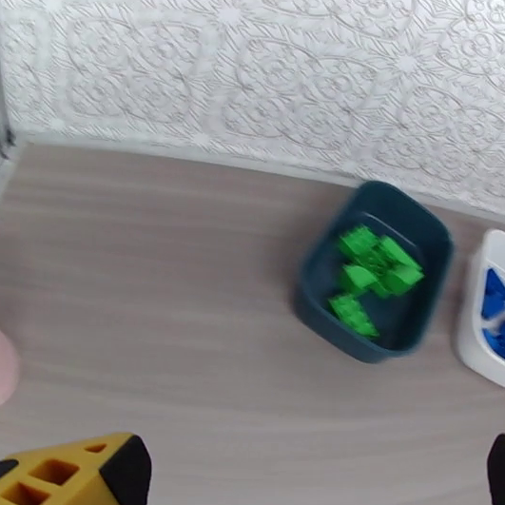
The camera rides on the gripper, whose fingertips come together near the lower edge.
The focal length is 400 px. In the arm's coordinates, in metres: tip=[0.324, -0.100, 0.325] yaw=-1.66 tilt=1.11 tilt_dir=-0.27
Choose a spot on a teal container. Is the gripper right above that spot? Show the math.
Teal container: pixel (318, 313)
Where the gripper would land: (196, 498)
Offset right in the picture ≈ 0.107 m
Offset up in the picture ≈ 0.199 m
Picture right, in the arm's axes = (cos(yaw), sin(yaw)) = (cos(-1.66), sin(-1.66)) = (-0.089, -0.996)
Picture up, in the arm's axes = (-sin(yaw), cos(yaw)) = (0.996, -0.089)
Move = offset right × picture right + offset up × picture up = 0.107 × (-0.089, -0.996) + 0.199 × (0.996, -0.089) = (0.189, -0.124) m
Target = tip + move = (0.324, -0.100) + (0.189, -0.124) = (0.513, -0.224) m
Distance to move = √(0.189² + (-0.124)²) = 0.226 m
Lined up (within 0.02 m)? 0.226 ≥ 0.02, so no
